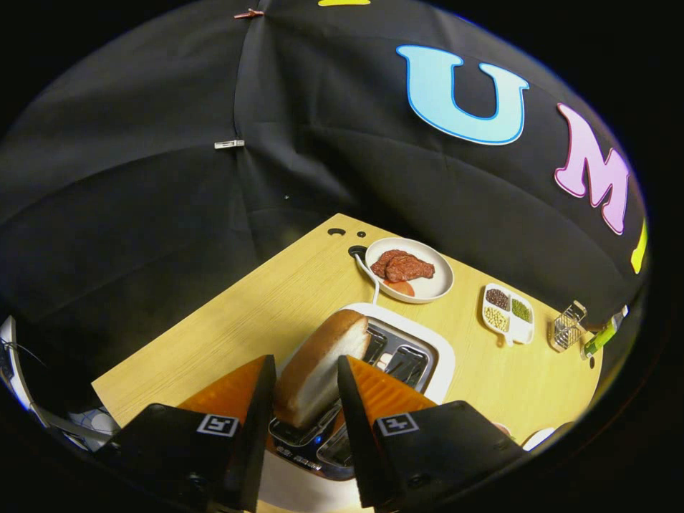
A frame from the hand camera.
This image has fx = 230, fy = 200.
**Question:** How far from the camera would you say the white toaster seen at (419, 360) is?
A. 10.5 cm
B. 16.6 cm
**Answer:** B. 16.6 cm

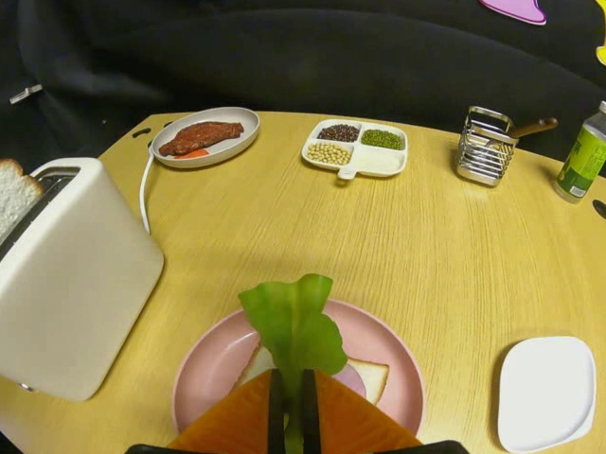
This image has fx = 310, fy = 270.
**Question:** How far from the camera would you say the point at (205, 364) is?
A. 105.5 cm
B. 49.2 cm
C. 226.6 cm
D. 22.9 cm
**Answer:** D. 22.9 cm

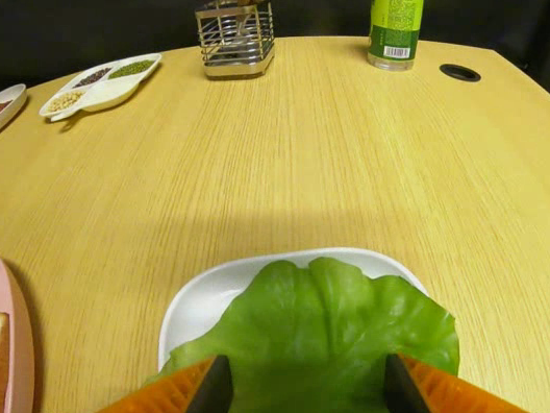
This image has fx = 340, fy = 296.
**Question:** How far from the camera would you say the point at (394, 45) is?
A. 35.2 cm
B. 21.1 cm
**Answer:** A. 35.2 cm

